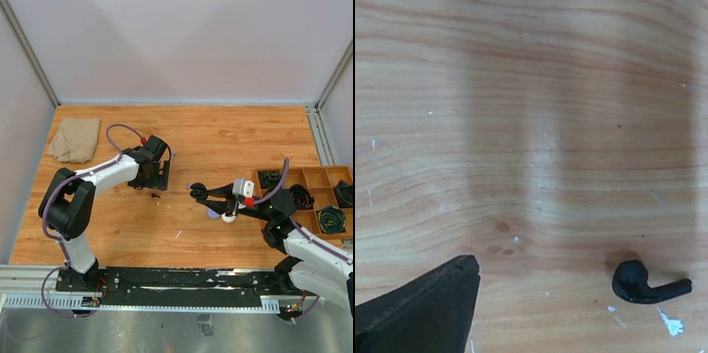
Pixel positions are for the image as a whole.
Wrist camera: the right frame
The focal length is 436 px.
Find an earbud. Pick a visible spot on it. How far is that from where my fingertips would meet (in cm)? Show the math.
Where the fingertips would meet: at (592, 272), depth ≈ 14.9 cm
Earbud: at (643, 285), depth ≈ 17.9 cm
Forward = object depth - fingertip depth = 17.9 - 14.9 = 3.0 cm
Right of the fingertips ≈ 2.0 cm
Down from the fingertips ≈ 0.9 cm
Distance = √(forward² + right² + down²) = √(3.0² + 2.0² + 0.9²) = 3.7 cm
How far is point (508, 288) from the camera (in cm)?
18.5
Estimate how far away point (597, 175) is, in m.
0.16
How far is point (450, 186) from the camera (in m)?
0.17
